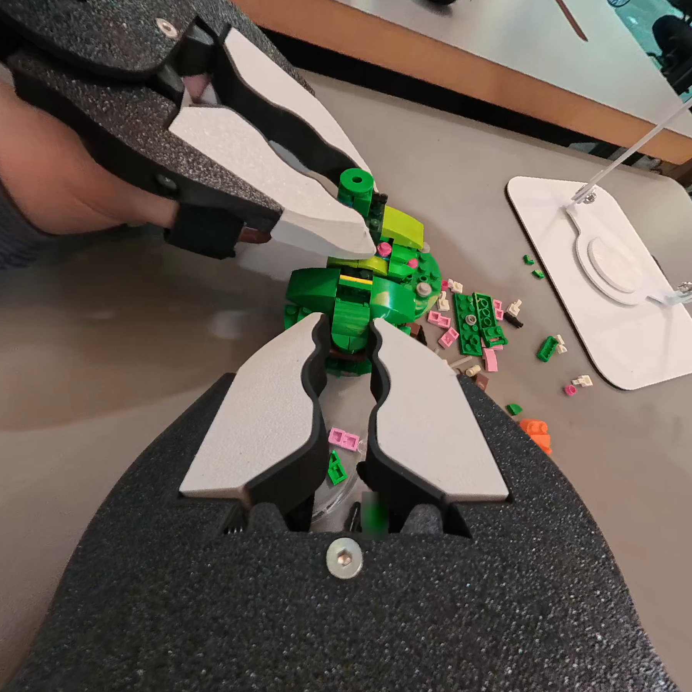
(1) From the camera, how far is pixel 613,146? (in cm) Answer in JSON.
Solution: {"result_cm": 39.9}
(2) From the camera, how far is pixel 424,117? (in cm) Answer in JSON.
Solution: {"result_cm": 31.1}
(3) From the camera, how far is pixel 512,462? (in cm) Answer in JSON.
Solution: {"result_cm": 6.9}
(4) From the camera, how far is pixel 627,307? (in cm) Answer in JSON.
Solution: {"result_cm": 28.7}
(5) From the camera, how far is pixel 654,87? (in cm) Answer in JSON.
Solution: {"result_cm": 42.1}
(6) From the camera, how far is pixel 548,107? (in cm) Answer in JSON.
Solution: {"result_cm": 33.8}
